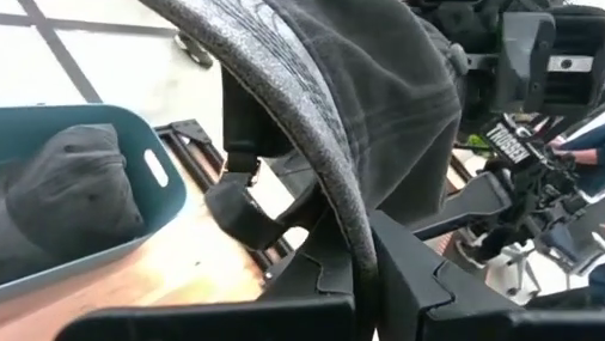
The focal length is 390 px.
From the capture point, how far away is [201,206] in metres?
0.697

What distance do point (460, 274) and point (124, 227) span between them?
0.483 meters

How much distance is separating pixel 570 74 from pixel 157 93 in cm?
220.9

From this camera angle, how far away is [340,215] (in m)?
0.085

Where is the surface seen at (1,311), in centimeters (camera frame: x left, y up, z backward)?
(32.1, -15.1, -44.4)

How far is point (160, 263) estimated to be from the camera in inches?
22.98

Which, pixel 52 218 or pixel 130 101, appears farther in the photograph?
pixel 130 101

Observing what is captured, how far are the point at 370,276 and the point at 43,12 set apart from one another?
98.04 inches

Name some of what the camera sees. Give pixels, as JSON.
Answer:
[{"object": "hat", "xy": [346, 101]}]

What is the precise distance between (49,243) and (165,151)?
0.173 meters

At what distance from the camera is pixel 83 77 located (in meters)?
1.931

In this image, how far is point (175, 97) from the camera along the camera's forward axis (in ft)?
7.406

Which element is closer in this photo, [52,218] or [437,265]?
[437,265]

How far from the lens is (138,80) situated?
84.84 inches

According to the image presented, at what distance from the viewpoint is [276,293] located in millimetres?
63

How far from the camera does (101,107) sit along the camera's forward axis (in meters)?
0.538

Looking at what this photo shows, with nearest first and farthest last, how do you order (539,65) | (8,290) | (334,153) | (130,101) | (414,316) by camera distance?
(414,316), (334,153), (539,65), (8,290), (130,101)

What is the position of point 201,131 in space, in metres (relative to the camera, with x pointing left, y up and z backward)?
(0.192, 0.076, -0.762)
